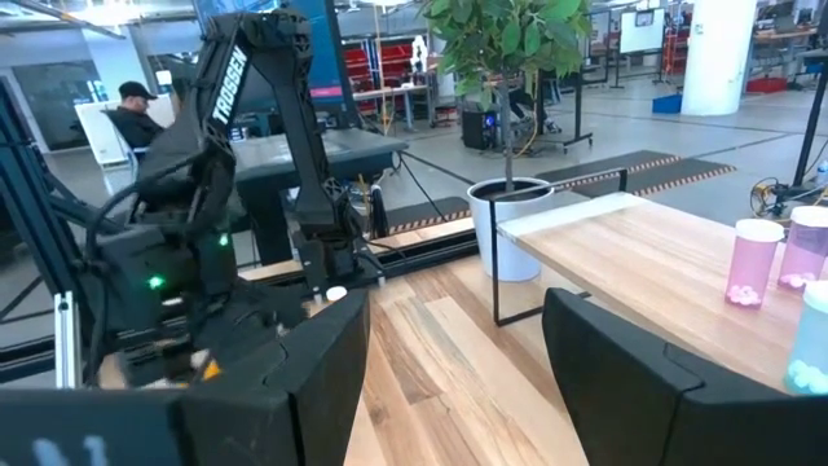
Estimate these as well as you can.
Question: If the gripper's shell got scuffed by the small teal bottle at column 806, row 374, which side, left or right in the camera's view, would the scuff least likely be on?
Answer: left

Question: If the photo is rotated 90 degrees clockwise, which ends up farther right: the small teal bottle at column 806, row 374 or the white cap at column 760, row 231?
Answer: the white cap

